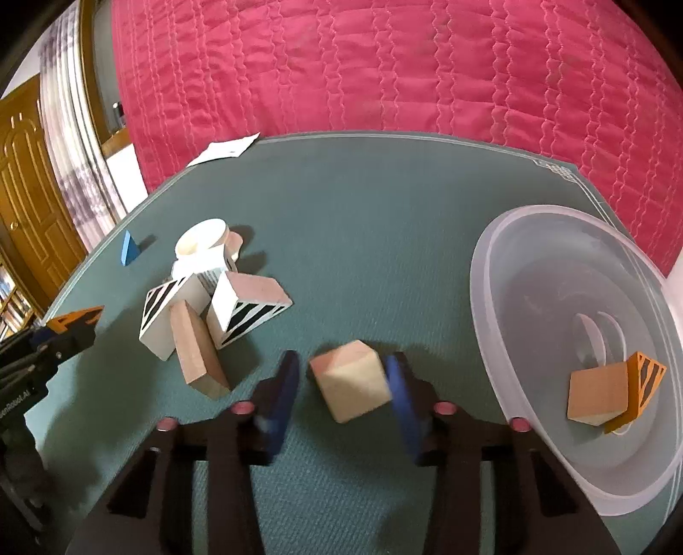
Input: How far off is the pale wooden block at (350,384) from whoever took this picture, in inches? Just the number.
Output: 4.5
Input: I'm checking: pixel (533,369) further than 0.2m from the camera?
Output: No
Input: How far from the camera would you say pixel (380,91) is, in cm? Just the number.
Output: 35.9
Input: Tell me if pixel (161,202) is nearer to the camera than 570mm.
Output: Yes
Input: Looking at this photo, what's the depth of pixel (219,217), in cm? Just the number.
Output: 25.9
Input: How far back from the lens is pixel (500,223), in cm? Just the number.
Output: 14.6
